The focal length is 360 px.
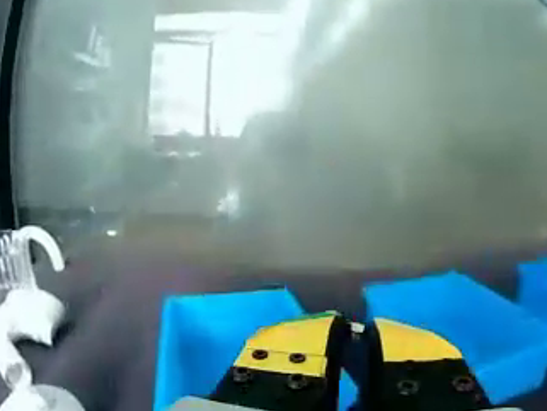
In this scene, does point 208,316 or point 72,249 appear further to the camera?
point 72,249

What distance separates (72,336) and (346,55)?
20.37 inches

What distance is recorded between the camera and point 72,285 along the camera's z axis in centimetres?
45.8

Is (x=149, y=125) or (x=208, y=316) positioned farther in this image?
(x=149, y=125)

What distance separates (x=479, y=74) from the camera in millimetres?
498

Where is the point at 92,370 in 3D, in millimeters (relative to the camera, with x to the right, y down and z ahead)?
(-174, 154, 280)

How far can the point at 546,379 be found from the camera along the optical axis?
21.9cm

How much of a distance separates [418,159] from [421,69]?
14.4 cm

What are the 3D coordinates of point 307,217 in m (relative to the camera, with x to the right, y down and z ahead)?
(0.051, 0.018, 0.542)

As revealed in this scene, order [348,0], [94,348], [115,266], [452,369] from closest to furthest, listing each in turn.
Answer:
[452,369] < [94,348] < [348,0] < [115,266]

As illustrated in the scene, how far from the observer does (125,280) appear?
49.5 cm

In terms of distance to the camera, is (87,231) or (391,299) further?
(87,231)

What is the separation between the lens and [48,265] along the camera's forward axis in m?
0.500

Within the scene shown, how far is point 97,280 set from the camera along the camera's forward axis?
0.484 m

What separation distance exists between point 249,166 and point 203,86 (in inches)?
5.36

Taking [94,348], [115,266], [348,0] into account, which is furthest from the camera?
[115,266]

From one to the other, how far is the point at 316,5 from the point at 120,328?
50.4cm

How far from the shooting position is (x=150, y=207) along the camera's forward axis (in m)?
0.539

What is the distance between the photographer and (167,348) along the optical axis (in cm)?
24.7

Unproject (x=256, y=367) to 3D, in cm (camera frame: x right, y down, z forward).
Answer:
(-0.6, 4.0, 8.4)

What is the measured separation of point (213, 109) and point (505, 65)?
1.621ft

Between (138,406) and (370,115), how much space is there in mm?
474

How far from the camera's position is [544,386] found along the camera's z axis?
212 millimetres
